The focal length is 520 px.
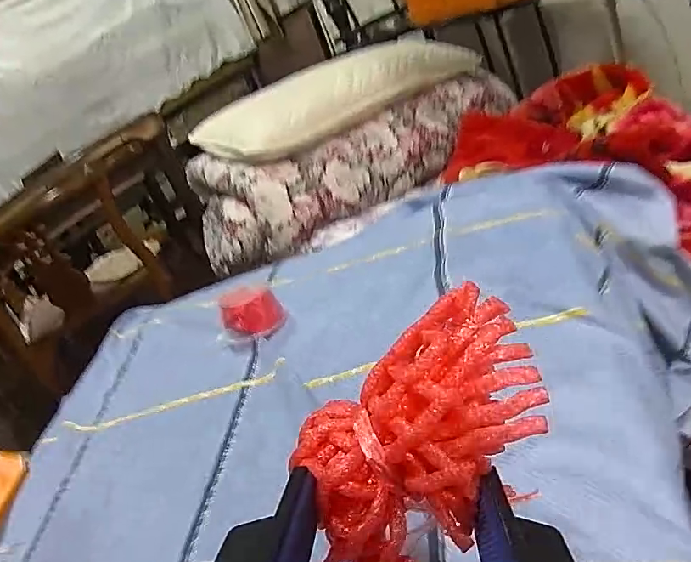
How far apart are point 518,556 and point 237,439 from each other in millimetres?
250

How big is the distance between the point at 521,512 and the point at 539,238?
0.757 feet

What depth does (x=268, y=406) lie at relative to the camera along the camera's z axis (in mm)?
320

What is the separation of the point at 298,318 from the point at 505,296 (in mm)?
165

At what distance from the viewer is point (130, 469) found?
0.327 m

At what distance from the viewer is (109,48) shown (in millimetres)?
2766

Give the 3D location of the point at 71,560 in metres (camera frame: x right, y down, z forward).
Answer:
(-0.182, 0.170, 0.268)

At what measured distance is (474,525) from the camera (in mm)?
106

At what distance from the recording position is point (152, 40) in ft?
9.464

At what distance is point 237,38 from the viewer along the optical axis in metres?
3.113

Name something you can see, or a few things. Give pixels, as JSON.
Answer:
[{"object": "red foam net", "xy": [420, 435]}]

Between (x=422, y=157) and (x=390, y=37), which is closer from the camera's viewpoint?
(x=422, y=157)

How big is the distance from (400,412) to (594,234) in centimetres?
36.8

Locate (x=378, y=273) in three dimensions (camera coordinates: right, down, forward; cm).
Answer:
(2.6, -0.6, 41.7)

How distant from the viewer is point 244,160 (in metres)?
1.108

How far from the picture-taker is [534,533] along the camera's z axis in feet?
0.279

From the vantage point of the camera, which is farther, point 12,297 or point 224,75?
point 224,75
